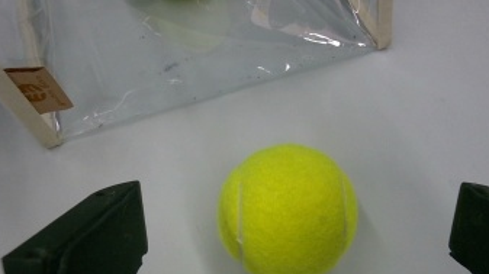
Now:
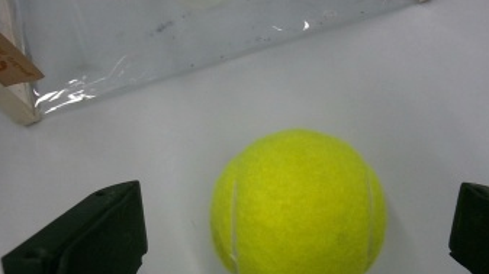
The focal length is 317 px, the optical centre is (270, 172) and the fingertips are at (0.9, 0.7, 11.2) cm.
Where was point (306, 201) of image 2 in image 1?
[296, 191]
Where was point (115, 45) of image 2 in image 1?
[129, 81]
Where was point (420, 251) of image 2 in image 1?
[389, 244]
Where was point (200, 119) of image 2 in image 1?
[202, 141]
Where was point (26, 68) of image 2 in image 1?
[61, 99]
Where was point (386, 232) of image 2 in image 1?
[357, 220]
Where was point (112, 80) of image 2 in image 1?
[127, 109]
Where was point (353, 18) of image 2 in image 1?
[326, 61]
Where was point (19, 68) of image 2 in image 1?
[55, 99]
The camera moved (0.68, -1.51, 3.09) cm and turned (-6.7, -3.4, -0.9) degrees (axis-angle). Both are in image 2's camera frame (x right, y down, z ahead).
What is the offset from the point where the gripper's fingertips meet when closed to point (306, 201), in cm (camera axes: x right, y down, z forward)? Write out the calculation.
Match in image 1: (296, 191)
Lens distortion: small
Without the rotation = (296, 191) rotated by (6.7, 3.4, 0.9) degrees = (315, 154)
Disparity in y = 154 - 201 = -47 px
Pixels from centre = 154 - 172 = -18 px
Depth = (focal length * move down - pixels from centre * move ahead) / disparity = (317 * (-1.51) - (-18) * 3.09) / (-47) = (-478.67 - (-55.62)) / (-47) = -423.05 / (-47) = 9.0 cm
Right of the camera = (x - centre x) * depth / focal length = (306 - 270) * 9.0 / 317 = 1.0 cm
Down from the camera = (y - centre y) * depth / focal length = (201 - 172) * 9.0 / 317 = 0.8 cm
Offset = (right, down, depth) - fingertips = (1.0, 0.8, 9.0) - (0.9, 0.7, 11.2) = (0.1, 0.1, -2.2) cm
Would closing now pinch that exact spot? yes
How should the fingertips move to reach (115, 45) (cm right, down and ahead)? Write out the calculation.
Match in image 1: (129, 81)
Lens distortion: small
Without the rotation = (129, 81) rotated by (6.7, 3.4, 0.9) degrees = (147, 40)
Disparity in x = 147 - 115 = 32 px
Pixels from centre = 147 - 270 = -123 px
Depth = (focal length * move right - pixels from centre * move ahead) / disparity = (317 * 0.68 - (-123) * 3.09) / 32 = (215.56 - (-380.07)) / 32 = 595.63 / 32 = 18.6 cm
Right of the camera = (x - centre x) * depth / focal length = (115 - 270) * 18.6 / 317 = -9.1 cm
Down from the camera = (y - centre y) * depth / focal length = (45 - 172) * 18.6 / 317 = -7.5 cm
Offset = (right, down, depth) - fingertips = (-9.1, -7.5, 18.6) - (0.9, 0.7, 11.2) = (-10.0, -8.2, 7.4) cm
Would closing now pinch that exact spot? no
